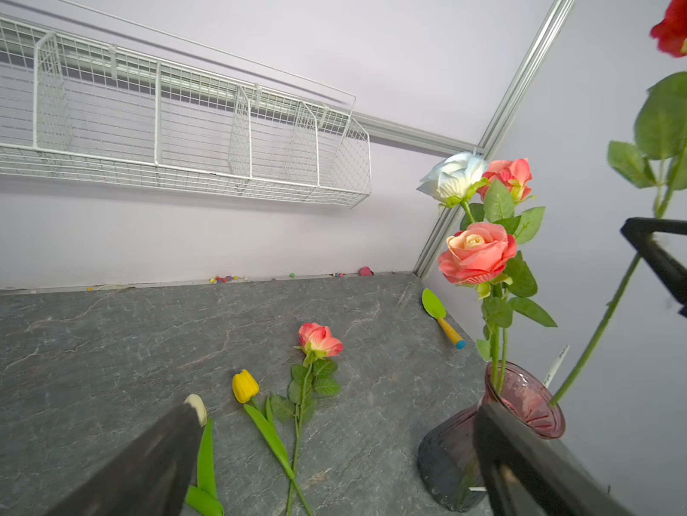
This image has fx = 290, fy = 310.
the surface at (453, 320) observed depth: 84.9 cm
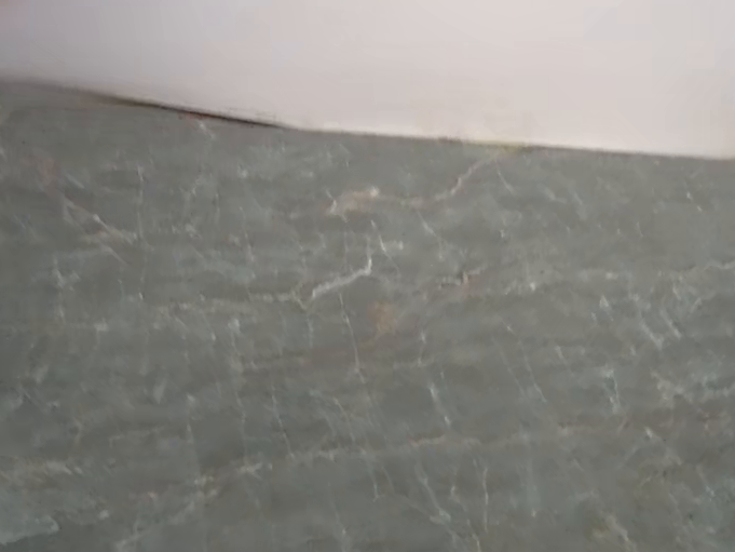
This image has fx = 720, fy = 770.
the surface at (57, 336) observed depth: 31.4 cm
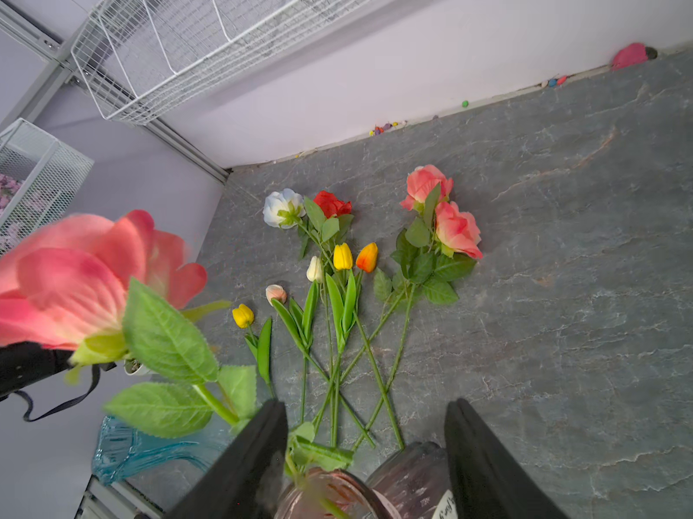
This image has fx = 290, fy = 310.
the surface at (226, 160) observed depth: 84.8 cm
